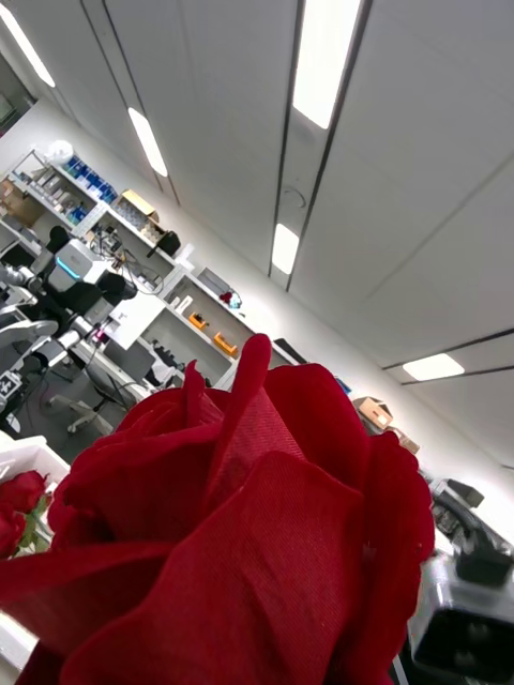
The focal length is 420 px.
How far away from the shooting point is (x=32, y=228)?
6.007m

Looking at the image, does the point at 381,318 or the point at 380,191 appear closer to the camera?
the point at 380,191

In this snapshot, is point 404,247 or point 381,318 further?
point 381,318

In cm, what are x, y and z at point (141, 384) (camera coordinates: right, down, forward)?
(-80.7, 30.1, 300.9)

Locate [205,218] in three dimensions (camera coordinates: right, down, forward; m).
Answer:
(-0.695, -1.742, 5.888)

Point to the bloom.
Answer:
(225, 535)

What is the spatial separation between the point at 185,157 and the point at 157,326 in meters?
2.281

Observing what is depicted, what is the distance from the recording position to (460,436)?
572.4 centimetres

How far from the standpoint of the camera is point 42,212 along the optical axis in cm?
604.5

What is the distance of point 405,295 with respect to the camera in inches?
148.55

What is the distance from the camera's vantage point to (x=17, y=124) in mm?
6240

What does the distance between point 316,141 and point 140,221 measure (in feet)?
12.263

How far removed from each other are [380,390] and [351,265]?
7.875ft

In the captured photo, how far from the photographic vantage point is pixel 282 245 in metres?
4.707

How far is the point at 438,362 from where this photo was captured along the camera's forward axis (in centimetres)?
437.2

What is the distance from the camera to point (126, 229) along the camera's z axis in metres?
6.007

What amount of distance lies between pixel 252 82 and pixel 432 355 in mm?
3064
